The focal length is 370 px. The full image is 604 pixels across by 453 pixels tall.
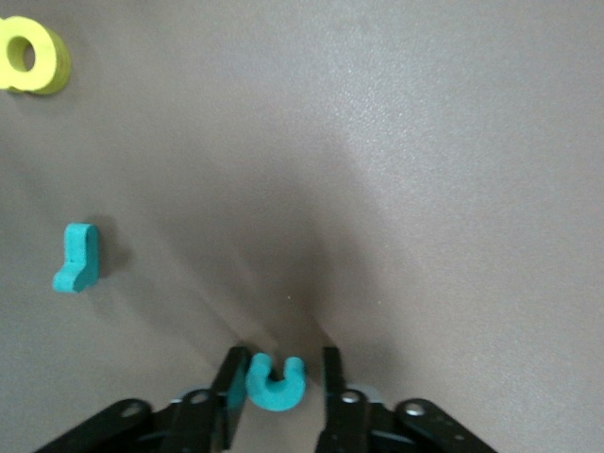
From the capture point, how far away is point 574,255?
14.4 centimetres

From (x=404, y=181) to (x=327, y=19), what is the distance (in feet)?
0.216

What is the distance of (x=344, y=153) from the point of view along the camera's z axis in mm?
140

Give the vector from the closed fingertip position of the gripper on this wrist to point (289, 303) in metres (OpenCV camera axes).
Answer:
(0.004, -0.032, -0.013)

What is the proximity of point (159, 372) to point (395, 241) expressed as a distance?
11.6 cm

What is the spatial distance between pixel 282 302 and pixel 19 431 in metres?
0.137

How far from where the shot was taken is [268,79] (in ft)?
0.447

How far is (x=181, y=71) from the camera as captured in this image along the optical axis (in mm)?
137

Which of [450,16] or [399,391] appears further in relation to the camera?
[399,391]

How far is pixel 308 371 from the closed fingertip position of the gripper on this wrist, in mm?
14

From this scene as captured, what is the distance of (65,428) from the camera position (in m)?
0.165

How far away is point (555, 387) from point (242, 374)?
0.434 feet

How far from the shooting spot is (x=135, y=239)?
149mm

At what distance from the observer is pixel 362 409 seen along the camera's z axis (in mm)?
112

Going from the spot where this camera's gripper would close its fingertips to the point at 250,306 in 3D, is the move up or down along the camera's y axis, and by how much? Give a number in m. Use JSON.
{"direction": "up", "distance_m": 0.031}

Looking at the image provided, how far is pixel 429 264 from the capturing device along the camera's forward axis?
5.78 inches

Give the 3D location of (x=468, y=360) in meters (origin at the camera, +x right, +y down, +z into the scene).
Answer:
(0.069, 0.055, 0.153)

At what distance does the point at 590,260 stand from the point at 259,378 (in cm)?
13.9

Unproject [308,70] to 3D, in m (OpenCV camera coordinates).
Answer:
(0.001, -0.059, 0.135)

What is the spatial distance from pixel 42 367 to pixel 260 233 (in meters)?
0.116

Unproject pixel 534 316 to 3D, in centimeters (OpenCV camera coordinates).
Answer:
(9.4, 3.5, 14.9)

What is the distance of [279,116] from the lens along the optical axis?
13.8cm

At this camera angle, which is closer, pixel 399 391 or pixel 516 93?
pixel 516 93

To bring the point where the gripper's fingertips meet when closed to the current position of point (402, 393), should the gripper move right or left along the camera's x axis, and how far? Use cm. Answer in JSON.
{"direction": "right", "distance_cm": 5.2}
